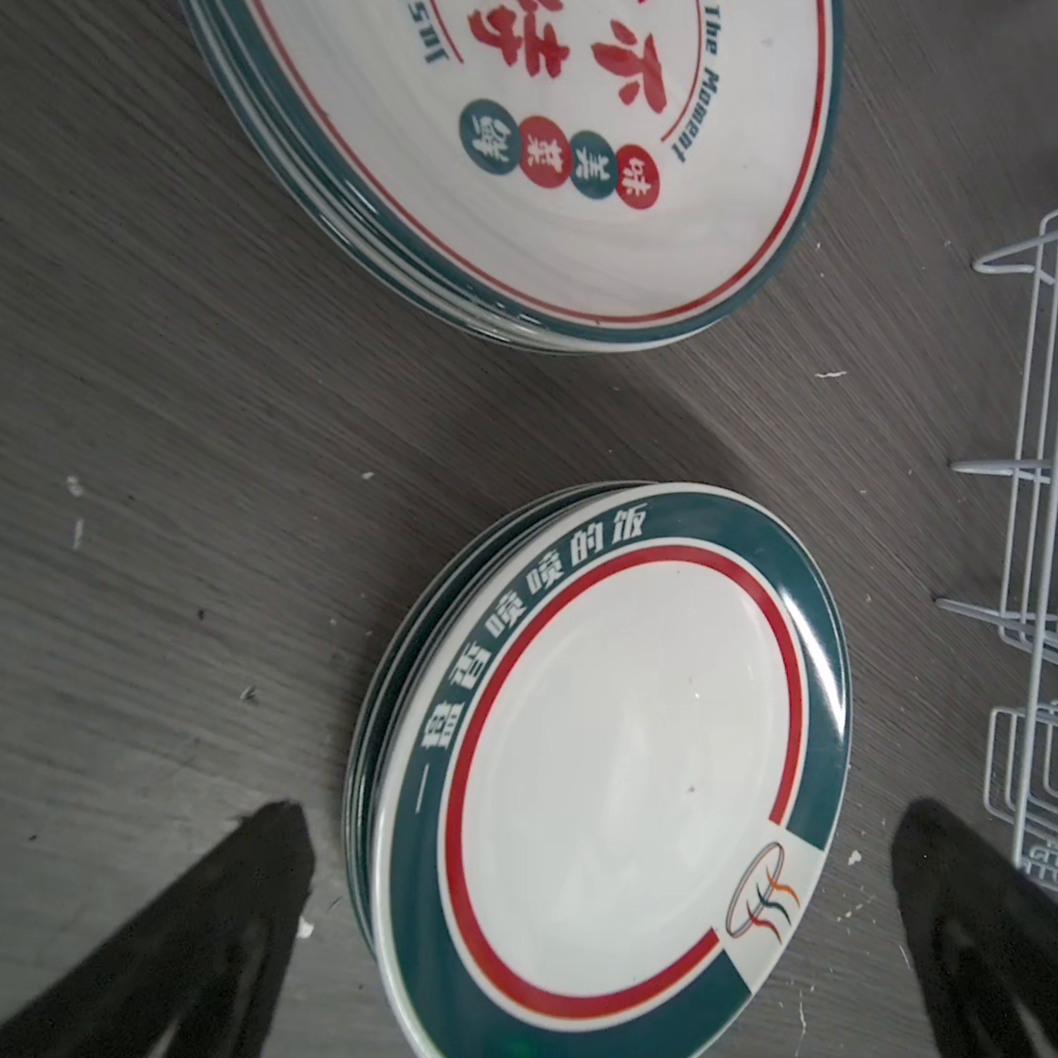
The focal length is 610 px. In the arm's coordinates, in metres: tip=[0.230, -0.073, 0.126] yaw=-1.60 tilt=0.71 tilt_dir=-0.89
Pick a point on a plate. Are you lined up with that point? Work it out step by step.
Plate: pixel (610, 798)
Where the gripper would land if lowered straight down: (441, 707)
Offset right in the image: about 0.059 m
Offset up in the image: about -0.042 m
Image right, in the arm's axes = (cos(yaw), sin(yaw)) = (cos(-1.60), sin(-1.60)) = (-0.029, -1.000)
Image up, in the arm's axes = (-sin(yaw), cos(yaw)) = (1.000, -0.029)
Move = offset right * image right + offset up * image up = 0.059 * (-0.029, -1.000) + (-0.042) * (1.000, -0.029) = (-0.044, -0.058) m
Goal = tip + move = (0.230, -0.073) + (-0.044, -0.058) = (0.186, -0.131) m
Length of the move = sqrt((-0.044)^2 + (-0.058)^2) = 0.073 m
Lined up (within 0.02 m)? 0.073 >= 0.02, so no
